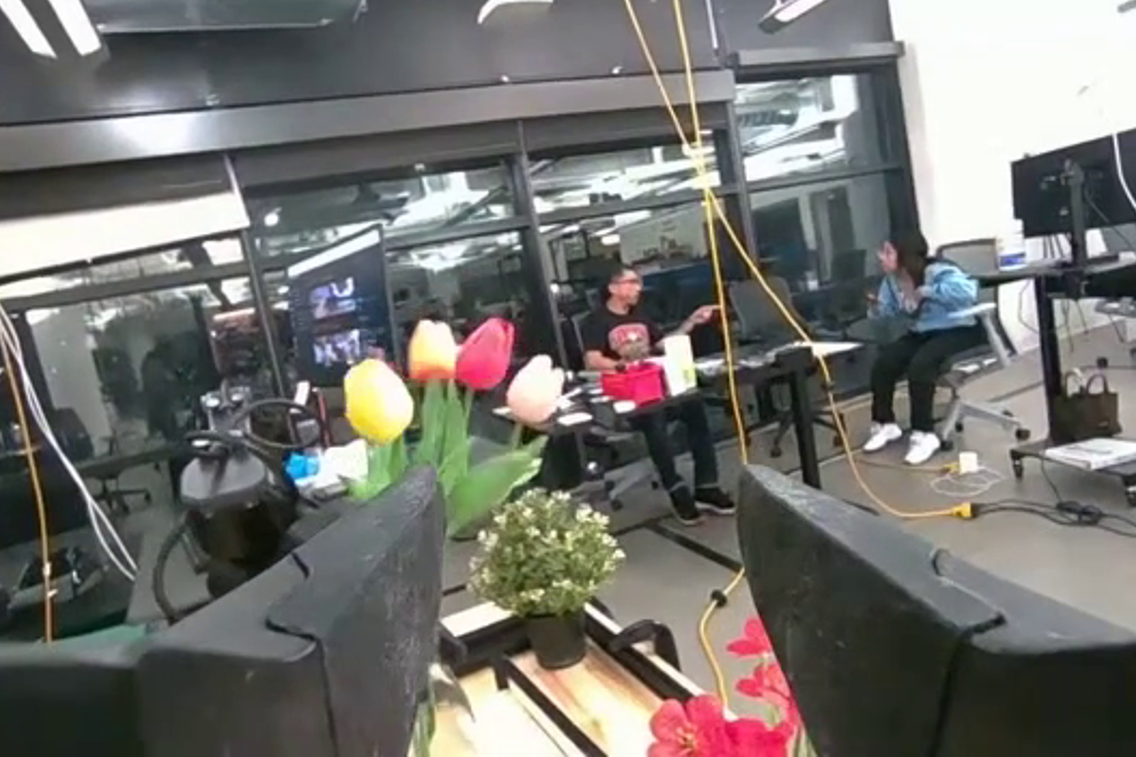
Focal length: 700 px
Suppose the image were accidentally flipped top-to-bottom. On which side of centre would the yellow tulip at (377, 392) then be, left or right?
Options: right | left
left

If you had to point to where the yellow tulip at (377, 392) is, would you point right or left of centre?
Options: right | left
left

